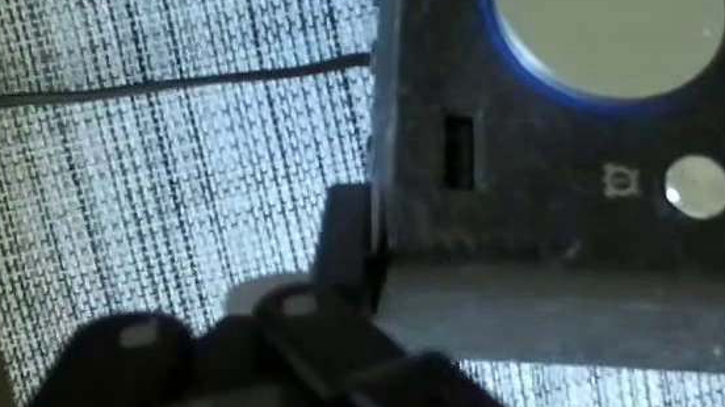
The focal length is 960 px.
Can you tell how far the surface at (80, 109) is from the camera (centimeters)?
The camera sees the surface at (80, 109) at a depth of 23.5 centimeters.
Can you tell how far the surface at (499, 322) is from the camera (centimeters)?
The camera sees the surface at (499, 322) at a depth of 14.6 centimeters.
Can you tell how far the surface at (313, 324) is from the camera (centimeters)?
The camera sees the surface at (313, 324) at a depth of 11.7 centimeters.
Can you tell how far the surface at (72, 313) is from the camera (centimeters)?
The camera sees the surface at (72, 313) at a depth of 24.6 centimeters.
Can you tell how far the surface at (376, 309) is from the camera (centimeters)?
The camera sees the surface at (376, 309) at a depth of 14.5 centimeters.
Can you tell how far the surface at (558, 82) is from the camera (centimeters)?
The camera sees the surface at (558, 82) at a depth of 15.0 centimeters.
